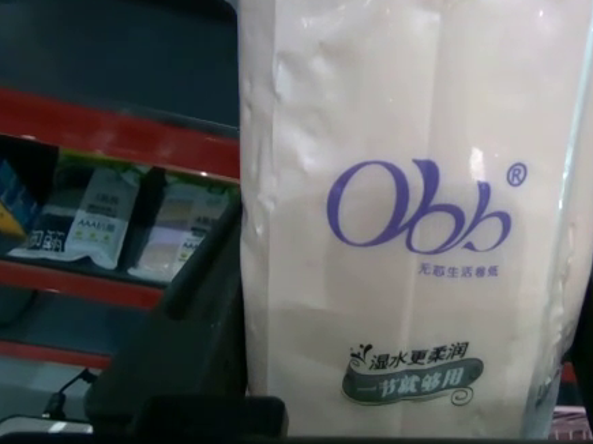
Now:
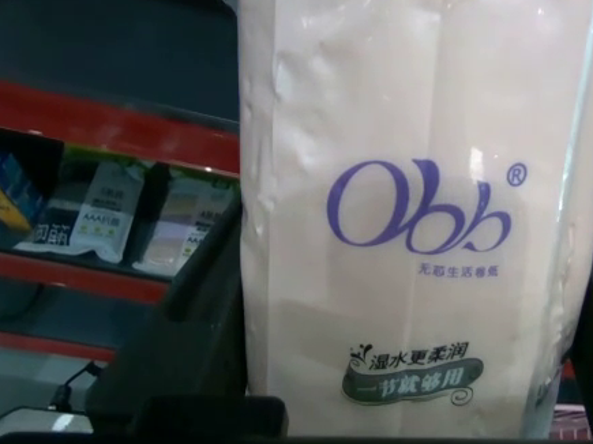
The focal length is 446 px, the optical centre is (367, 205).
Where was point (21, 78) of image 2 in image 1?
[17, 84]
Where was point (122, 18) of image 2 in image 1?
[118, 24]
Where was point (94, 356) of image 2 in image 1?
[89, 363]
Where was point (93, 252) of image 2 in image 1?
[88, 258]
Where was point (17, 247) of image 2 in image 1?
[11, 253]
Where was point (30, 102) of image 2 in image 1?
[27, 108]
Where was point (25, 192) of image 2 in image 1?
[19, 198]
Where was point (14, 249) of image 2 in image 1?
[8, 256]
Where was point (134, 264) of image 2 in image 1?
[129, 270]
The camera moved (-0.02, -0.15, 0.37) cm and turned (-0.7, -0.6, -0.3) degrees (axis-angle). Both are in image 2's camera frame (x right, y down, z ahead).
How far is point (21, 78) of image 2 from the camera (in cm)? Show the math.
In image 1: (17, 84)
Lens distortion: too large to triangulate
Depth by eye ≈ 34.8 cm
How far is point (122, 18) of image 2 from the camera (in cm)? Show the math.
In image 1: (118, 24)
Lens distortion: small
Corrected for the turn = (118, 24) rotated by (0.7, 0.6, 0.3) degrees = (124, 17)
Parallax in x = 124 − 122 = 2 px, too small to triangulate
Depth by eye ≈ 40.5 cm
